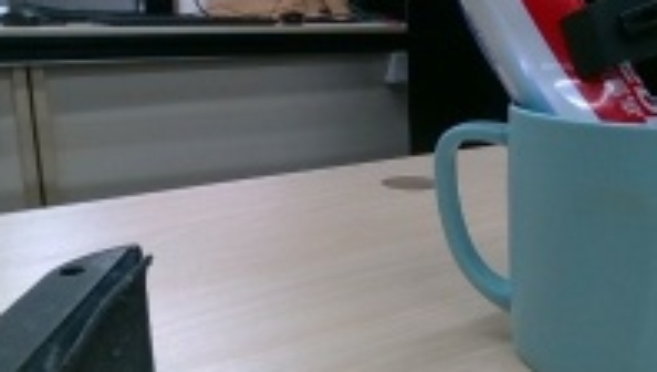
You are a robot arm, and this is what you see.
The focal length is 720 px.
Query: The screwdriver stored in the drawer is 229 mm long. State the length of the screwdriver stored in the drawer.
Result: The screwdriver is 229 mm long.
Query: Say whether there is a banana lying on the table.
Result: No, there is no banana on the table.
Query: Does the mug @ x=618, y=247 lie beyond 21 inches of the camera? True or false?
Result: False.
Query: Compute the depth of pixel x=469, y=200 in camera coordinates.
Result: It's roughly 20.8 inches from the lens.
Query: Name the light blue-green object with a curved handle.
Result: A mug
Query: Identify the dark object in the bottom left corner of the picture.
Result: A gripper finger
